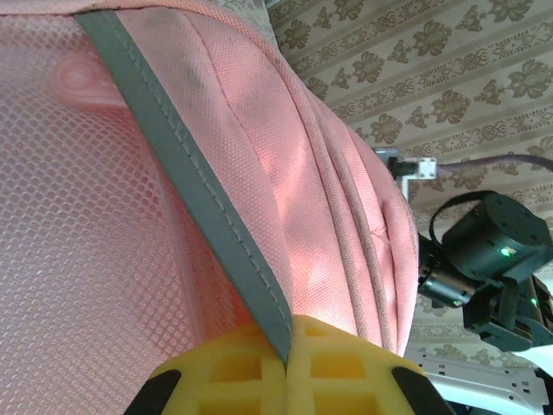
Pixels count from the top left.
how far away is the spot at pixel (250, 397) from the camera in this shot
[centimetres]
5.8
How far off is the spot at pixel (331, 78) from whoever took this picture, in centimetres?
78.7
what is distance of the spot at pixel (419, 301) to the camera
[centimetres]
77.7
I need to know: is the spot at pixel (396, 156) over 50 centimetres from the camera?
no
